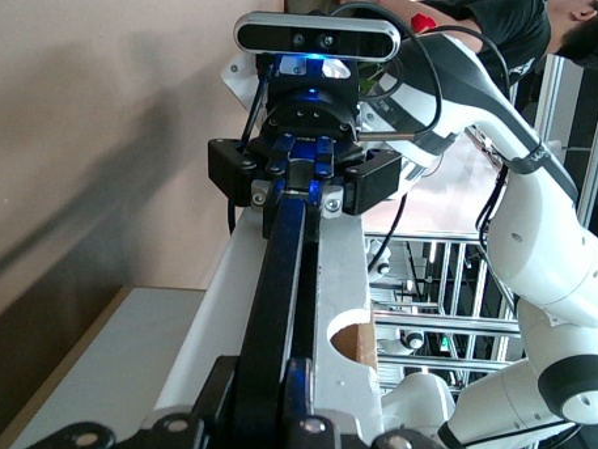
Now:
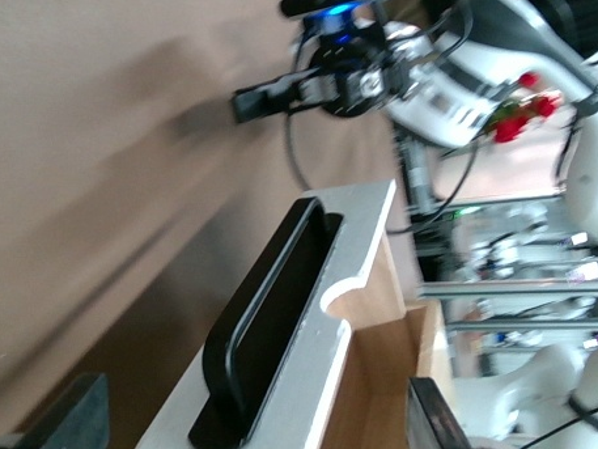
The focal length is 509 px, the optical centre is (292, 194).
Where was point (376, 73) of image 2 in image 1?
moved
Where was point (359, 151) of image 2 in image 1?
hidden
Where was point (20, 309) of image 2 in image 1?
out of view
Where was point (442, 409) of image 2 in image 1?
on the gripper
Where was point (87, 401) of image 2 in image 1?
on the gripper
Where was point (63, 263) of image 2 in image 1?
out of view
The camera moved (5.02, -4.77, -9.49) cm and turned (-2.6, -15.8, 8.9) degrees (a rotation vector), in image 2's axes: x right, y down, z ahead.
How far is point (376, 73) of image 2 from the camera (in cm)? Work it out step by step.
Same point in image 1: it moved, so can't triangulate
Estimated depth ≈ 40.9 cm
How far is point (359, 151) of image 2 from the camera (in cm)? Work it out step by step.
Same point in image 1: hidden, so can't triangulate
Estimated depth ≈ 113.2 cm
